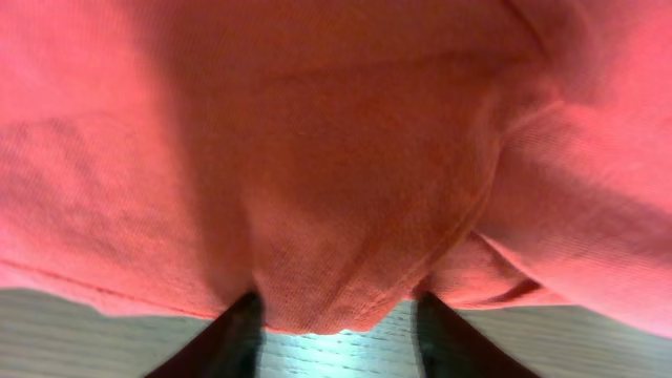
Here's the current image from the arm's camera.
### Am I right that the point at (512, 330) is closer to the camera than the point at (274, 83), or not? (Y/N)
N

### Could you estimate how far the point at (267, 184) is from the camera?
3.7in

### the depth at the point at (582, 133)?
3.5in

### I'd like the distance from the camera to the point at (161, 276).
4.2in

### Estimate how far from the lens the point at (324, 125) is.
3.5in

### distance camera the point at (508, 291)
4.3in

